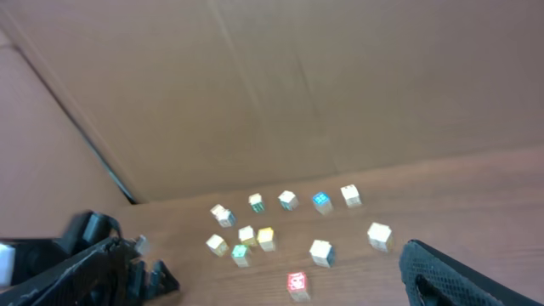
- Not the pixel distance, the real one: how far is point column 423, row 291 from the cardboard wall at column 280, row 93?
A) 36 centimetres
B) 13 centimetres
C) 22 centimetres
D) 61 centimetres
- D
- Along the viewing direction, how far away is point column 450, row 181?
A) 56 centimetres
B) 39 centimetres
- A
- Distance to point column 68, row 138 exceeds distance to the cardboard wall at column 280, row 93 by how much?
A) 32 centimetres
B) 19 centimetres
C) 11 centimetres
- A
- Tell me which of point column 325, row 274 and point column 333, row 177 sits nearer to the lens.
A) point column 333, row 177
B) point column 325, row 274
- B
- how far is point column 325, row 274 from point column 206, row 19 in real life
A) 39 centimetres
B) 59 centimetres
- B
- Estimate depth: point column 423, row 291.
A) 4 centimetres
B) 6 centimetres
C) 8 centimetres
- C
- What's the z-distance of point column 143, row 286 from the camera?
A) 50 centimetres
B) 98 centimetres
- A
